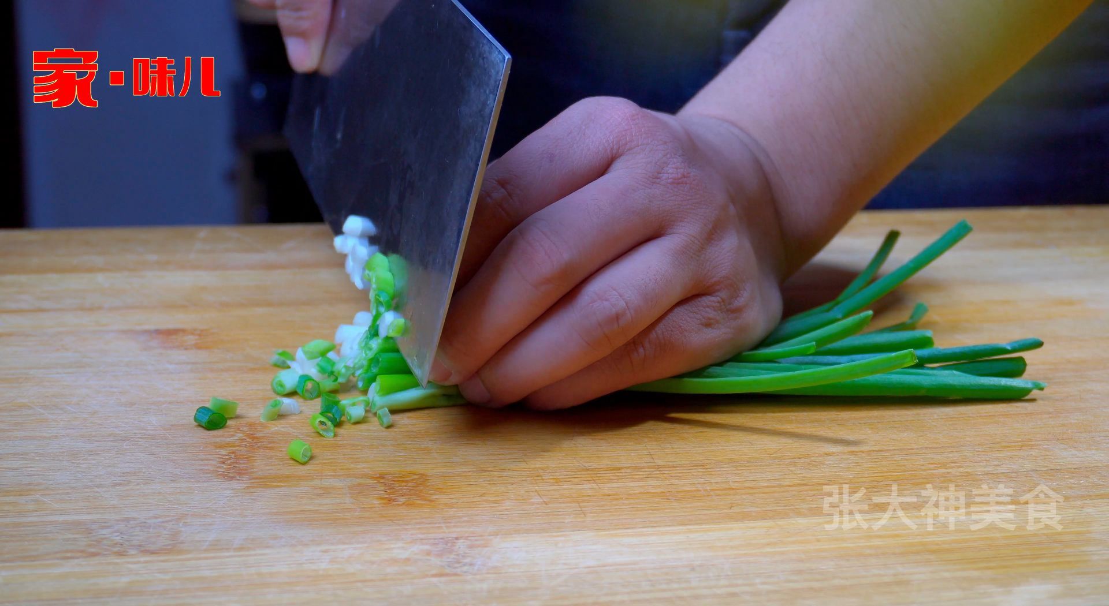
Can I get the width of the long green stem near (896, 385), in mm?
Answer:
Roughly 8 mm.
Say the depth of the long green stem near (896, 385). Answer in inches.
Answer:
Roughly 15.3 in.
